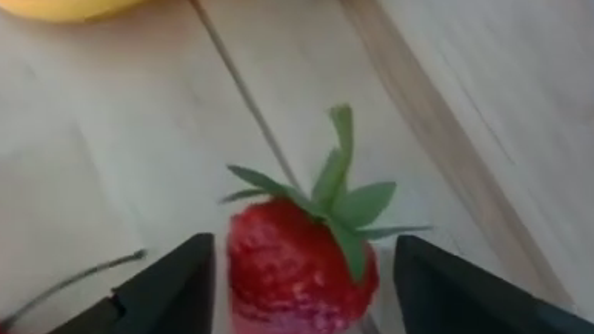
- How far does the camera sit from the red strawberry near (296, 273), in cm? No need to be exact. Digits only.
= 9
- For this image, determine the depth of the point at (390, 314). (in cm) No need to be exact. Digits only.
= 12
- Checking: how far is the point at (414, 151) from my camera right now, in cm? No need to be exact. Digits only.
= 13
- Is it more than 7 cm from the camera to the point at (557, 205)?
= yes
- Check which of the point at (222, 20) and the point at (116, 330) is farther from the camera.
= point at (222, 20)
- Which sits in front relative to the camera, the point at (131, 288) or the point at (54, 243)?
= point at (131, 288)
